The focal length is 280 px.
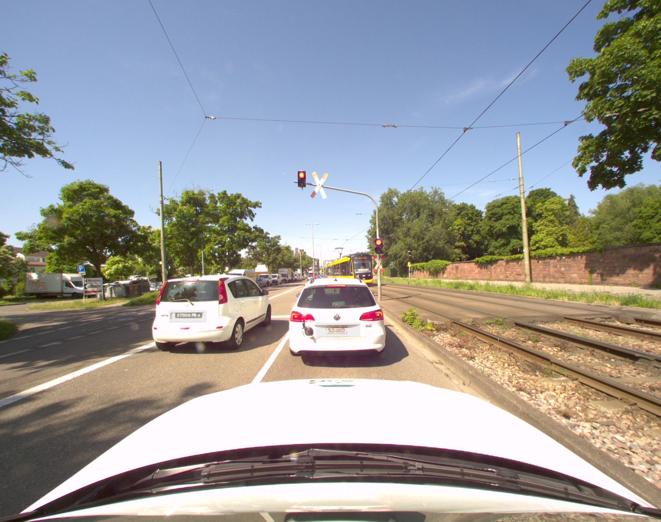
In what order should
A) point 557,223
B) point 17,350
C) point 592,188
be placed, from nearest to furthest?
point 17,350 → point 592,188 → point 557,223

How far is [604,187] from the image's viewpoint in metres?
13.3

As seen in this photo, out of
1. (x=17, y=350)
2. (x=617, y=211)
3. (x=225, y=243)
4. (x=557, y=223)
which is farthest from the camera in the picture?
(x=557, y=223)

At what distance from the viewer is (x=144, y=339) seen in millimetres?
6843

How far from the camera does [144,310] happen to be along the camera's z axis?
1482 centimetres

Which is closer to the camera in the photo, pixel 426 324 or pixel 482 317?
pixel 426 324

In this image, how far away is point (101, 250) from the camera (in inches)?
962

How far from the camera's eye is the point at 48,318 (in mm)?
13833

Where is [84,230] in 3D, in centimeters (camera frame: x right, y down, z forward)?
(-1804, -220, 2064)

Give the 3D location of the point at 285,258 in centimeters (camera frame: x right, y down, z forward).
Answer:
(-1032, -45, 6454)

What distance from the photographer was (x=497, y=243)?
77.9 m

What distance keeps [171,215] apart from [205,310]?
71.2 ft

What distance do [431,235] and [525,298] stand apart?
39513 millimetres

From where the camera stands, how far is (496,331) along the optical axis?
257 inches

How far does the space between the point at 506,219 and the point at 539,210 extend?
24.0 ft

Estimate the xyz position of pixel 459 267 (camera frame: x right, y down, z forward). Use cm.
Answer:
(1487, 76, 3243)

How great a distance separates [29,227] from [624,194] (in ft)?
330

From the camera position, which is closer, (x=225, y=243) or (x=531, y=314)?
(x=531, y=314)

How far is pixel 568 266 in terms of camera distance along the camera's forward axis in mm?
17481

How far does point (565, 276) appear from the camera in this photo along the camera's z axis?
696 inches

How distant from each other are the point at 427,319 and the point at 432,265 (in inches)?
1326

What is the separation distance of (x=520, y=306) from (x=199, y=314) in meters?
10.1
